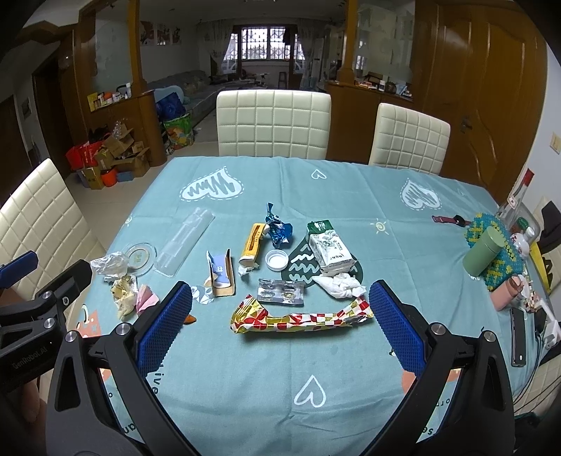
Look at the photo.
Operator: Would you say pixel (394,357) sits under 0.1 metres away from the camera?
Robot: no
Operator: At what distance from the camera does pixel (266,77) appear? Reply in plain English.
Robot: Along the camera's viewing axis, pixel (266,77) is 4.81 metres out.
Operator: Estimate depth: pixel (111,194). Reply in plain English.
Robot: The camera sees pixel (111,194) at a depth of 1.78 metres.
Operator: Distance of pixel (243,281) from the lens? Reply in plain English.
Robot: The camera depth at pixel (243,281) is 0.35 metres.
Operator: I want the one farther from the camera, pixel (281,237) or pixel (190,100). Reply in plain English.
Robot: Between pixel (281,237) and pixel (190,100), the greater distance from the camera belongs to pixel (190,100).
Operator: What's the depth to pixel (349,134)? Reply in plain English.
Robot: The z-distance from the camera to pixel (349,134) is 1.91 metres.
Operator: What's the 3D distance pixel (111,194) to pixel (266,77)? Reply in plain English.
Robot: Pixel (266,77) lies at a distance from pixel (111,194) of about 4.94 metres.
